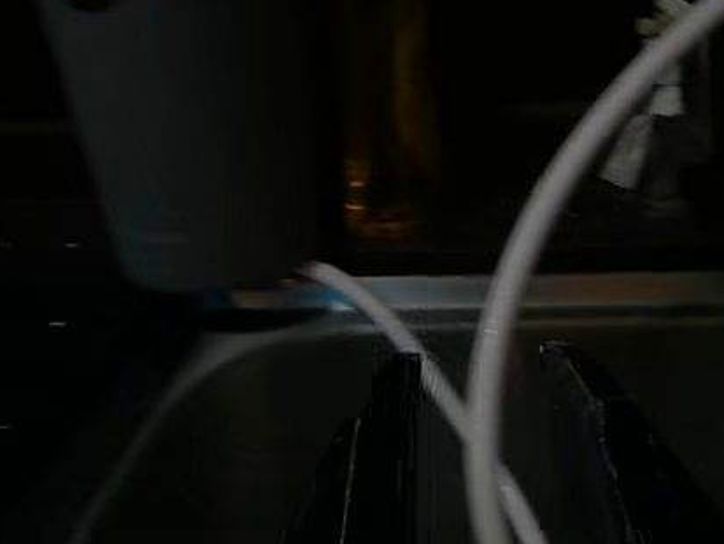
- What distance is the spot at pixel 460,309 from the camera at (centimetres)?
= 38.3
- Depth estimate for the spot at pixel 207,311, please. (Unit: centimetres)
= 39.2
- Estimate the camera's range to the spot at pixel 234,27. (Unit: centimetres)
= 31.0
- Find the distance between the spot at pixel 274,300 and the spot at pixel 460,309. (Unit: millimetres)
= 101
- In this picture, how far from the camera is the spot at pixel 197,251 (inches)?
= 13.9
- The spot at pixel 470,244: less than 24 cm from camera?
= nope
